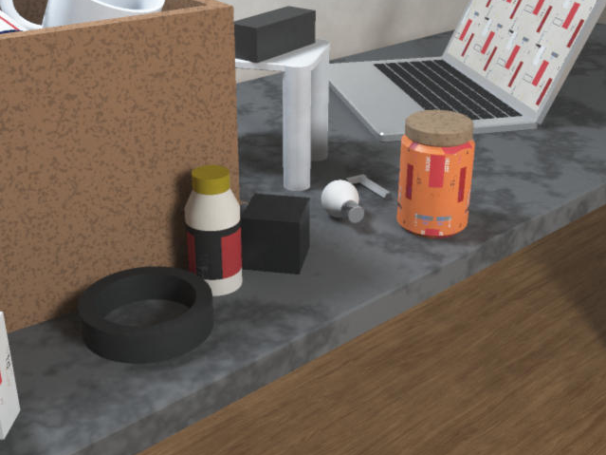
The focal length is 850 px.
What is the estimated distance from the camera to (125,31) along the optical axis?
24.19 inches

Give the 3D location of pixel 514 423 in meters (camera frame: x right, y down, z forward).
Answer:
(0.369, 0.341, 1.488)

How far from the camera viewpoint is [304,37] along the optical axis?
0.886 m

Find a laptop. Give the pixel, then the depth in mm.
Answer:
[488,50], 1190 mm

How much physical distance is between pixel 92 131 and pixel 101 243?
0.092 m

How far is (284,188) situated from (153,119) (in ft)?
0.846

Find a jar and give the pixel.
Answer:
(435, 173)

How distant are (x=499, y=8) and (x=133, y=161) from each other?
723 millimetres

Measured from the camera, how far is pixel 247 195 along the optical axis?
2.870 ft

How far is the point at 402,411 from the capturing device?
1.516m

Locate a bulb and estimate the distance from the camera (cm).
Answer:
[342, 200], 80.2 cm

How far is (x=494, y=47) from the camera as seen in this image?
1179 mm

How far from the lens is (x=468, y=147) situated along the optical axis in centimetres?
75.6

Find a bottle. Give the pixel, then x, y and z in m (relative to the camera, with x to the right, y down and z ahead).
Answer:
(213, 230), at (-0.070, 0.002, 0.671)

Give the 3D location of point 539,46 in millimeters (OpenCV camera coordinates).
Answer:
(301, -231, 1083)

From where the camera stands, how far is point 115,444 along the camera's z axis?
1.817 ft

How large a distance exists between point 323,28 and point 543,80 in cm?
54.2

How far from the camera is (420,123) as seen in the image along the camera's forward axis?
0.760 m
